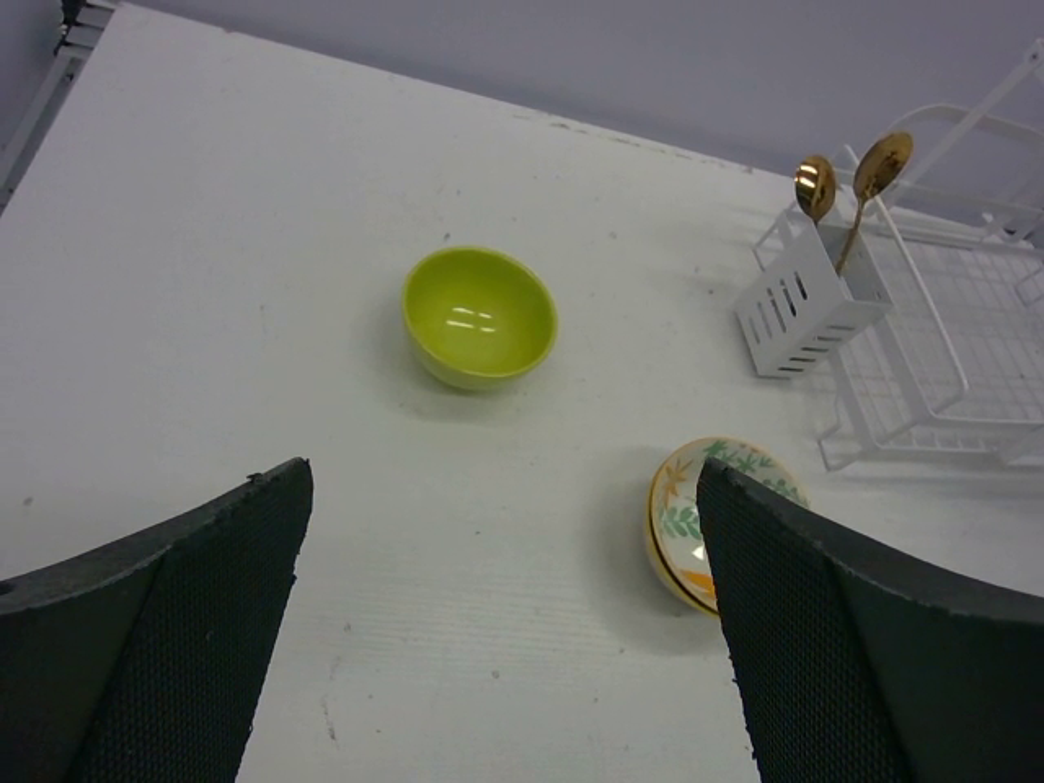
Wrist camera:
Measured point to point, the floral bowl at pixel (679,579) and the lime-green bowl at pixel (480,318) are 23 cm apart.
Of the floral bowl at pixel (679,579) and the lime-green bowl at pixel (480,318), the shallower in depth is the floral bowl.
In reality, the lime-green bowl at pixel (480,318) is 11 cm wide.
